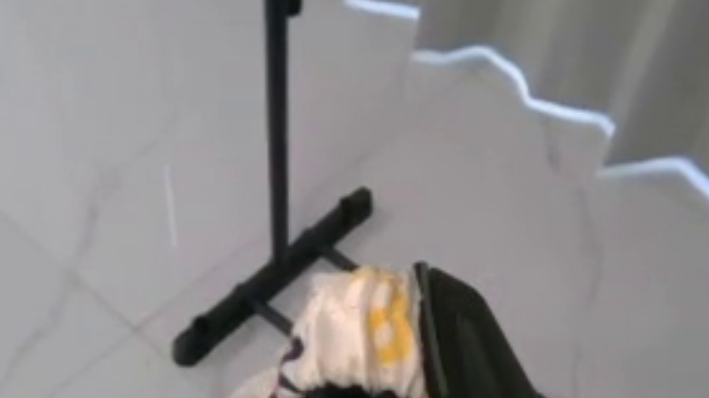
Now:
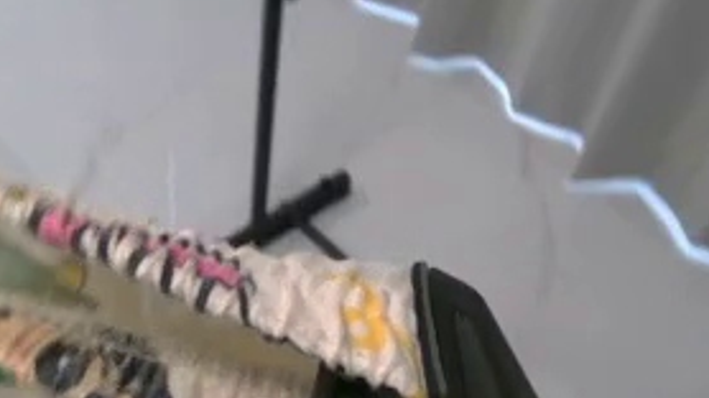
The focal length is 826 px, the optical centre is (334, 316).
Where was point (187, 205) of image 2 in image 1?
[197, 240]
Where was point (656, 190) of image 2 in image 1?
[698, 167]
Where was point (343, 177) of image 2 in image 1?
[363, 195]
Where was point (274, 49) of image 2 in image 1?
[282, 73]
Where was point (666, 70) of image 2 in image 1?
[700, 37]
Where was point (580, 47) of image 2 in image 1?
[599, 22]
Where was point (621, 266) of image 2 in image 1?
[672, 253]
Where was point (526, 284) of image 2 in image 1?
[575, 286]
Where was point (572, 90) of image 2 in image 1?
[594, 69]
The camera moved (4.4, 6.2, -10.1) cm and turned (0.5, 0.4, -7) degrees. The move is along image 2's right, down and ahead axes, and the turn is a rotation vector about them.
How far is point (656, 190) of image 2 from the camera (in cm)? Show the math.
In image 1: (698, 167)
Lens distortion: small
Corrected for the turn = (698, 167) rotated by (-0.5, -0.4, 7) degrees = (706, 220)
Parallax in x = 706 - 656 = 50 px
Pixels from centre = 706 - 334 = 372 px
Depth = (focal length * move right - pixels from centre * move ahead) / parallax = (826 * 4.4 - 372 * (-10.1)) / 50 = (3634.4 - (-3757.2)) / 50 = 7391.6 / 50 = 147.8 cm
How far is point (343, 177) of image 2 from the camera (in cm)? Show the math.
In image 1: (363, 195)
Lens distortion: small
Corrected for the turn = (363, 195) rotated by (-0.5, -0.4, 7) degrees = (371, 206)
Parallax in y = 206 - 177 = 29 px
Pixels from centre = 206 - 316 = -110 px
Depth = (focal length * move down - pixels from centre * move ahead) / parallax = (826 * 6.2 - (-110) * (-10.1)) / 29 = (5121.2 - 1111) / 29 = 4010.2 / 29 = 138.3 cm
